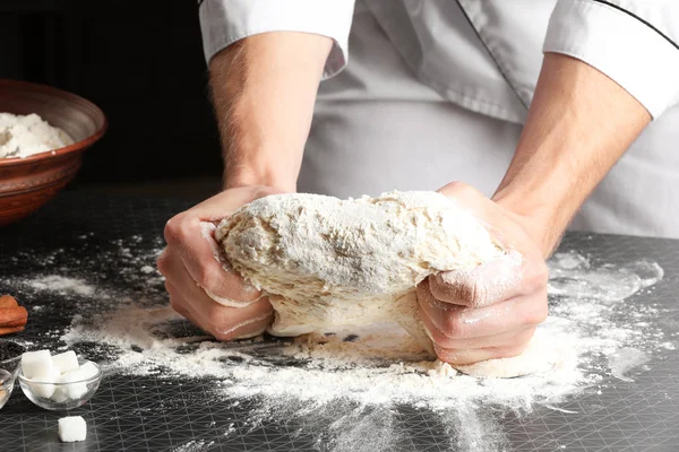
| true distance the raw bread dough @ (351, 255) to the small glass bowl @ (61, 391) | 22.7cm. |
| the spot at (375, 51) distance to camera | 149.5cm. |
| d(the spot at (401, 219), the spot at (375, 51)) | 47.4cm. |
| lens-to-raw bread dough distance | 105.2cm. |
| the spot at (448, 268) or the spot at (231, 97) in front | The spot at (448, 268). |
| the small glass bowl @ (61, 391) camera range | 103.0cm. |
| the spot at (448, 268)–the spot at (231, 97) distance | 32.8cm. |
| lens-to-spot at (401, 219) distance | 105.4cm. |
